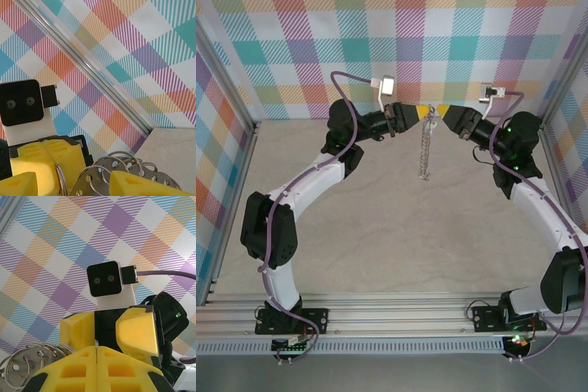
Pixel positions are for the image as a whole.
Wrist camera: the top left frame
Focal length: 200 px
Operator: Check whether pixel (x=28, y=25) lies at a greater depth than pixel (x=152, y=47). Return a boolean.
Robot: True
Operator: Estimate the distance from the camera to pixel (x=151, y=66). (Unit: millimetres) Roughly is fine. Number only.
Robot: 643
Operator: Guess how far pixel (x=5, y=123) is from the lens. (Unit: millimetres) Roughly is fine. Number only.
Robot: 179
Operator: How far into the scene is pixel (x=178, y=88), counting from the camera (millimetres)? Roughly is fine. Number only.
Robot: 641
Operator: how much farther is pixel (x=149, y=145) compared to pixel (x=98, y=18)
(Unit: millimetres) Roughly is fine. Number only.
Robot: 207
